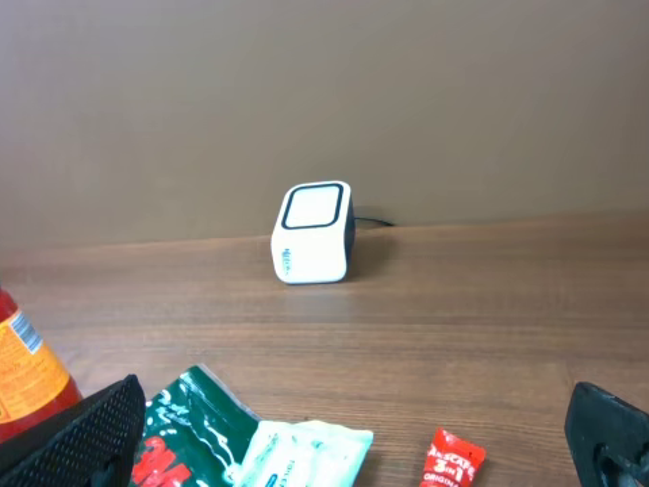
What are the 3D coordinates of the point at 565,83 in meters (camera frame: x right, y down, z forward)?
(0.290, -0.192, 0.503)

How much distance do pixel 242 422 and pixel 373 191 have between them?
382 millimetres

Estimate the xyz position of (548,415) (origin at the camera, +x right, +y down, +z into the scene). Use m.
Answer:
(0.159, 0.123, 0.300)

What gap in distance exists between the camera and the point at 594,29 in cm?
47.0

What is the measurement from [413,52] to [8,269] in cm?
74.3

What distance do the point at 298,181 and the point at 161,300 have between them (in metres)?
0.25

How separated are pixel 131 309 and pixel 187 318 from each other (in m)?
0.10

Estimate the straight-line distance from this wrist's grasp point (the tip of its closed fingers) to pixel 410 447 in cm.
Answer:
23.9

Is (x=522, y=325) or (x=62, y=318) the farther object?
(x=62, y=318)

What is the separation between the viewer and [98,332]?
1.739 feet

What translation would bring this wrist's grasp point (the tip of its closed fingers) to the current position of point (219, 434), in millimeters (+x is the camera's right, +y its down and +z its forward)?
(-84, 108, 237)

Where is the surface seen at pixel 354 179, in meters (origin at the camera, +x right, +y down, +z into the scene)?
(0.045, -0.092, 0.629)

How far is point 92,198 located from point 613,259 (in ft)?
2.53

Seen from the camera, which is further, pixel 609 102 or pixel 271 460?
pixel 609 102

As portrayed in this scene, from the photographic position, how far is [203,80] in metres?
0.61

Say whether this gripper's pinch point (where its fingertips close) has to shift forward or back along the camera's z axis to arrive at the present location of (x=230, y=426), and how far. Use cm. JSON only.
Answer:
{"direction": "forward", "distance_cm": 24.3}

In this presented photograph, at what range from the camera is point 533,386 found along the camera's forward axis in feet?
1.07

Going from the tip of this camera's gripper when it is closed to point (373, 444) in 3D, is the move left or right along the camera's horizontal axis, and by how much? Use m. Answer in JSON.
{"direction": "right", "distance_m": 0.029}

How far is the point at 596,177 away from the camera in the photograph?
542 mm

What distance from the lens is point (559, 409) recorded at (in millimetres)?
303

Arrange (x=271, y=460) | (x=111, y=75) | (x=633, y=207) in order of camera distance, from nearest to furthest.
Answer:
(x=271, y=460) → (x=633, y=207) → (x=111, y=75)

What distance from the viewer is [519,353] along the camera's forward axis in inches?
14.19

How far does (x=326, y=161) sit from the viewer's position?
626 mm

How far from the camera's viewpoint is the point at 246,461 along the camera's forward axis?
289 mm

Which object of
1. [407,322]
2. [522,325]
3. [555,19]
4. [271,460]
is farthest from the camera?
[555,19]

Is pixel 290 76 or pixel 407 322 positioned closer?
pixel 407 322

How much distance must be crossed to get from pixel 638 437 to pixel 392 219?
1.904ft
